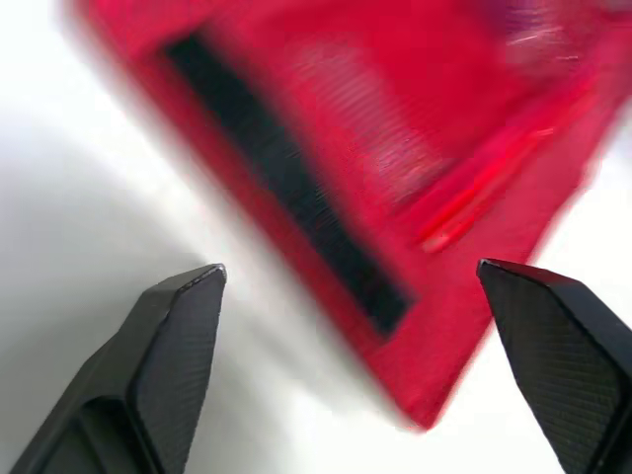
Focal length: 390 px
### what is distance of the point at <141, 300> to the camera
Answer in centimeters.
7 cm

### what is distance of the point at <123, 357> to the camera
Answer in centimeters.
6 cm

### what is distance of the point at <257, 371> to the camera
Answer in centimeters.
10 cm

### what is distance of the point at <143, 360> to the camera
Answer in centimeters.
6 cm

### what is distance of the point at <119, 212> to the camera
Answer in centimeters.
10 cm

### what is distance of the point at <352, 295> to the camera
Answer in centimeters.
11 cm

